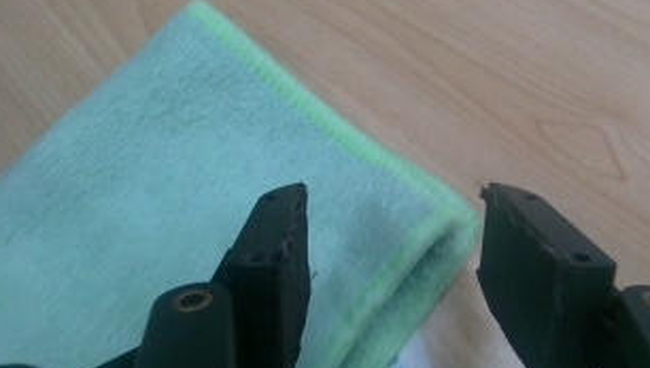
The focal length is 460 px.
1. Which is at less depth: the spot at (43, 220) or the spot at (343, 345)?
spot at (343, 345)
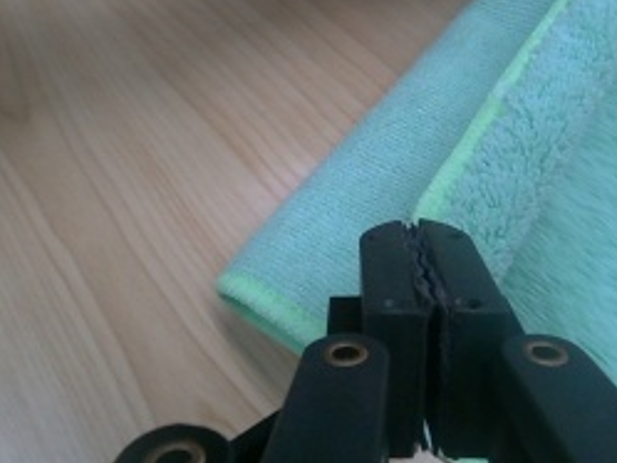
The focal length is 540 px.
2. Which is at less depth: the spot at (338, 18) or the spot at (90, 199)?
spot at (90, 199)
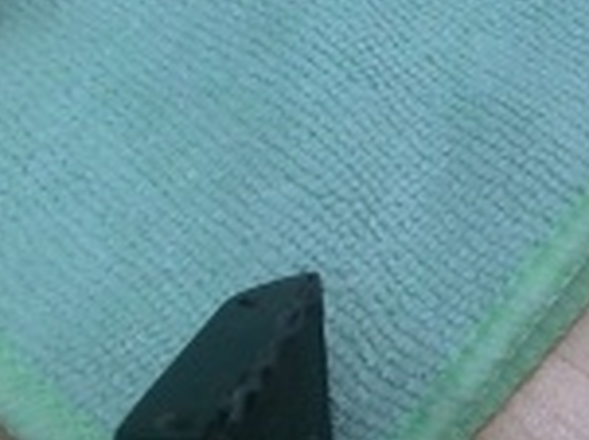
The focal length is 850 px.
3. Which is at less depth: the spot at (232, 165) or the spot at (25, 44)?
spot at (232, 165)
